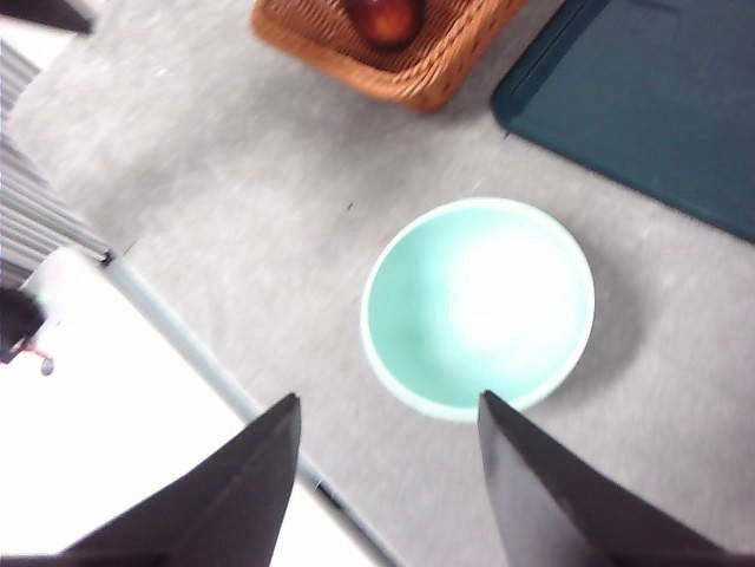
gripper advance to level with the teal bowl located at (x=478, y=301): 200 mm
the dark red fruit distance from fingertips: 345 mm
side shift to align with the teal bowl: right: 57 mm
